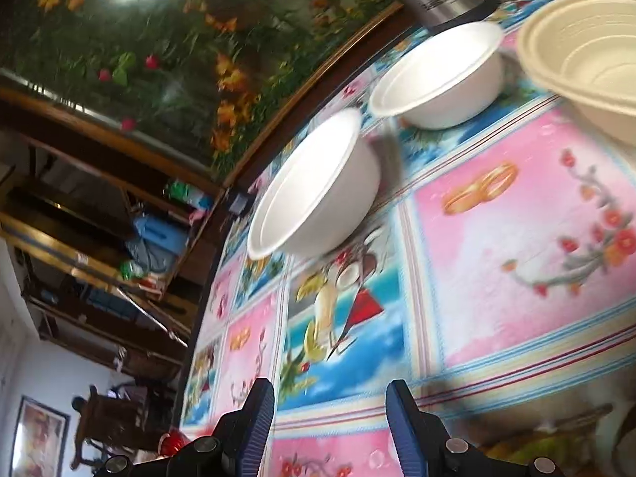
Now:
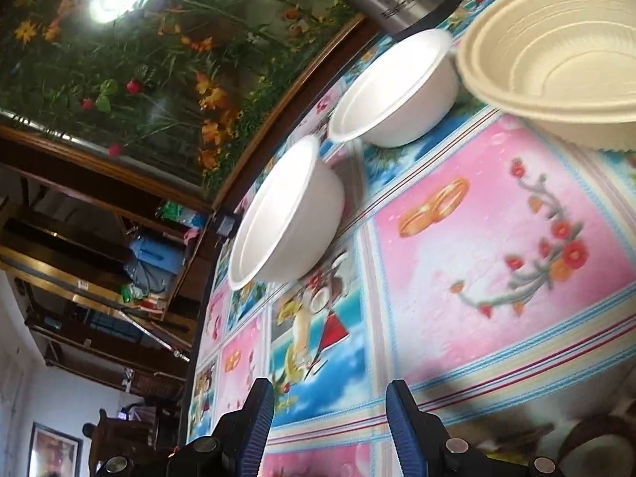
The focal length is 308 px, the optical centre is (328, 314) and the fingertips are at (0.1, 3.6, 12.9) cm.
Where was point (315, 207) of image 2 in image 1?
[351, 180]
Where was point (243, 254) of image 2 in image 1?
[264, 227]
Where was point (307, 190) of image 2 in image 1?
[348, 161]
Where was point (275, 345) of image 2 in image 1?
[292, 322]
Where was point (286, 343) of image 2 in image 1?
[306, 320]
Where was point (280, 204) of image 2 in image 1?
[306, 180]
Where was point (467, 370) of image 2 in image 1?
[522, 349]
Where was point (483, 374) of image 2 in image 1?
[540, 354]
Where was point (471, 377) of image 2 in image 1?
[526, 357]
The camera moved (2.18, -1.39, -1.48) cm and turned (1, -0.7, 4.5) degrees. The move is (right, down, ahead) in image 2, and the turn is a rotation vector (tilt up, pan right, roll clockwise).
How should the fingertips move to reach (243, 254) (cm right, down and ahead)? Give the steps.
Match in image 1: (264, 227)
Lens distortion: small
With the camera's turn undone = (264, 227) rotated by (-1, 0.7, -4.5) degrees = (262, 238)
Shift in x = 262 - 243 = 19 px
Pixels from centre = 262 - 328 = -66 px
Depth = (focal length * move right - pixels from centre * move ahead) / shift = (308 * 2.18 - (-66) * (-1.48)) / 19 = (671.44 - 97.68) / 19 = 573.76 / 19 = 30.2 cm
Right of the camera: about -8.7 cm
Down from the camera: about -6.1 cm
From the fingertips = (right, down, depth) - fingertips = (-8.7, -6.1, 30.2) - (0.1, 3.6, 12.9) = (-8.8, -9.7, 17.3) cm
Is that point where the fingertips would close? no
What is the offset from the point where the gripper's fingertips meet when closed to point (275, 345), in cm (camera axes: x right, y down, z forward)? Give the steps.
Match in image 1: (292, 322)
Lens distortion: small
With the camera's turn undone = (292, 322) rotated by (-1, 0.7, -4.5) degrees = (297, 330)
Shift in x = 297 - 275 = 22 px
Pixels from centre = 297 - 328 = -31 px
Depth = (focal length * move right - pixels from centre * move ahead) / shift = (308 * 2.18 - (-31) * (-1.48)) / 22 = (671.44 - 45.88) / 22 = 625.56 / 22 = 28.4 cm
Right of the camera = (x - centre x) * depth / focal length = (275 - 328) * 28.4 / 308 = -4.9 cm
Down from the camera = (y - centre y) * depth / focal length = (345 - 314) * 28.4 / 308 = 2.9 cm
From the fingertips = (right, down, depth) - fingertips = (-4.9, 2.9, 28.4) - (0.1, 3.6, 12.9) = (-5.0, -0.7, 15.5) cm
Is that point where the fingertips would close? no
